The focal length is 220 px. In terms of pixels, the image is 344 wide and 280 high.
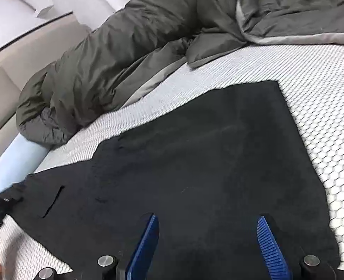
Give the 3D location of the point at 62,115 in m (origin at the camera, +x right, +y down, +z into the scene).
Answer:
(-0.406, -0.100, 0.727)

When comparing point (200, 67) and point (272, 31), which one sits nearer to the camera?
point (272, 31)

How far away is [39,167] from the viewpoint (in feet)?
2.518

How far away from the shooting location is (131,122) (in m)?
0.539

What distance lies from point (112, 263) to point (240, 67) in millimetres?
486

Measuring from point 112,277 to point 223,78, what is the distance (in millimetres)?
459

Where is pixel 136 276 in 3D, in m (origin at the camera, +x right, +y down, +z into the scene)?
(-0.016, 0.051, 0.071)

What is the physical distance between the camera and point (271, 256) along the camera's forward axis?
7.8 cm

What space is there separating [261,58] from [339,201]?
1.311ft

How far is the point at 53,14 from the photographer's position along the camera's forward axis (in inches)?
68.31

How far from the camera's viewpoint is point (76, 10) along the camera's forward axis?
5.875 ft

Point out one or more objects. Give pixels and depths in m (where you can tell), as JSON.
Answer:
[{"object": "grey duvet", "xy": [145, 57], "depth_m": 0.703}, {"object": "pale blue bolster", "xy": [15, 162]}]

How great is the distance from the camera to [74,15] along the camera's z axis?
1706mm

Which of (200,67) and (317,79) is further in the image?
(200,67)

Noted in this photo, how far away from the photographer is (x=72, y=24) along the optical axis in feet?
5.376

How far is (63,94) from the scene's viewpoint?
2.265 feet

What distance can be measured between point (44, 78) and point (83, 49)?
299 mm

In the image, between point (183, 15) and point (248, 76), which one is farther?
point (183, 15)
